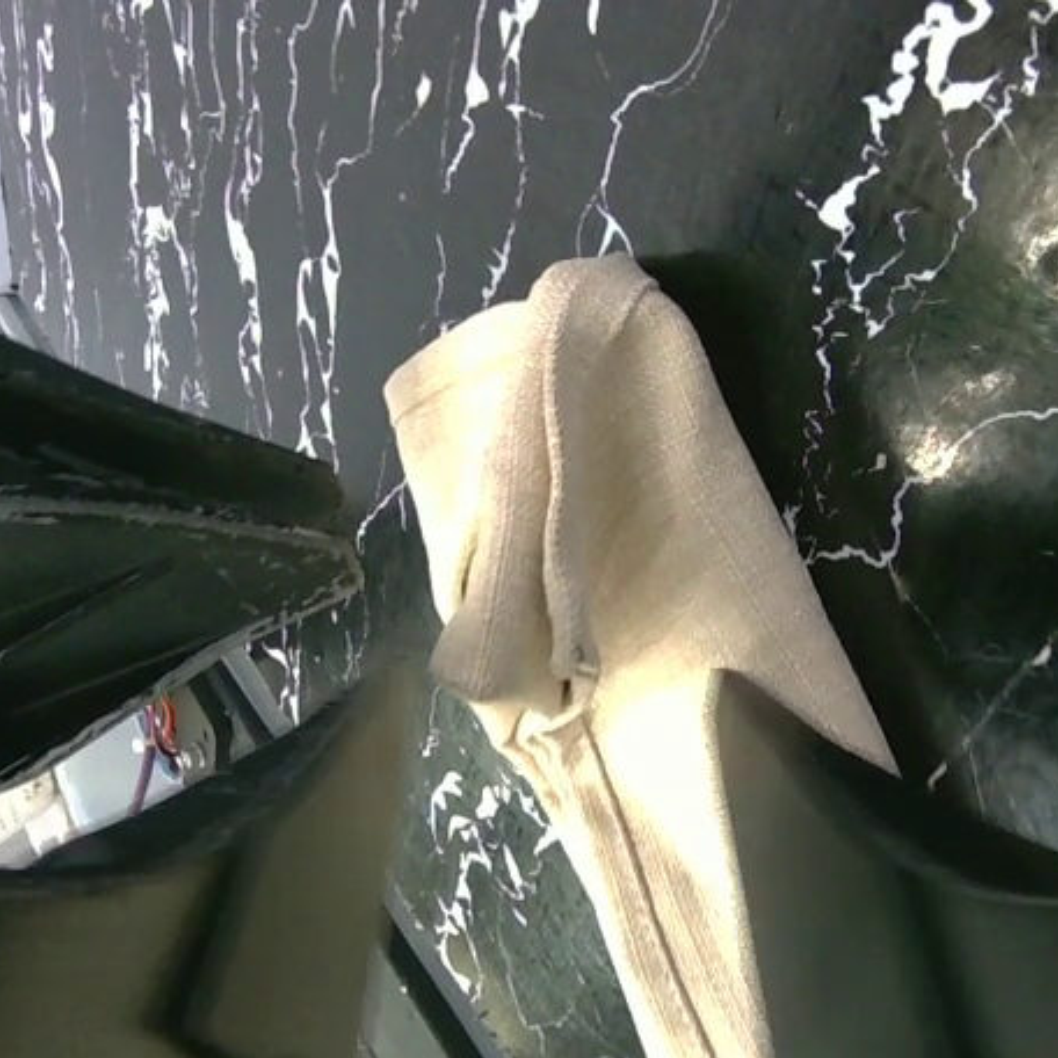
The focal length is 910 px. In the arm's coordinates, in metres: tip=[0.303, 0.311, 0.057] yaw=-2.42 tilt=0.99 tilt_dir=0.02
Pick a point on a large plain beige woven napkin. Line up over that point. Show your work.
Large plain beige woven napkin: at (616, 562)
Spot straight below the gripper: (664, 643)
Error right in the picture ≈ -0.010 m
Error up in the picture ≈ 0.014 m
Picture right, in the arm's axes = (cos(yaw), sin(yaw)) = (cos(-2.42), sin(-2.42)) = (-0.751, -0.661)
Picture up, in the arm's axes = (-sin(yaw), cos(yaw)) = (0.661, -0.751)
Move = error right · picture right + error up · picture up = -0.010 · (-0.751, -0.661) + 0.014 · (0.661, -0.751) = (0.017, -0.004) m
Target = tip + move = (0.303, 0.311) + (0.017, -0.004) = (0.320, 0.307) m
Distance to move = √(0.017² + (-0.004)²) = 0.017 m
Lined up before moving (within 0.02 m)? 0.017 < 0.02, so yes
